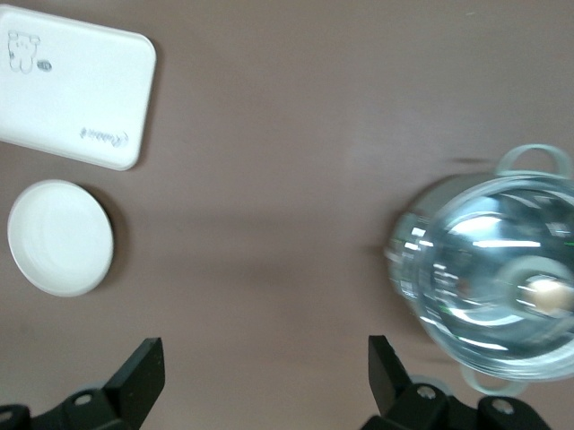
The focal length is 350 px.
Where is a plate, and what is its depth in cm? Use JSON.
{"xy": [60, 237], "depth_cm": 61.9}
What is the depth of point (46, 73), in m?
0.589
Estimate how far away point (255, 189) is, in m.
0.560
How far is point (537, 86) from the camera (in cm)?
48.4
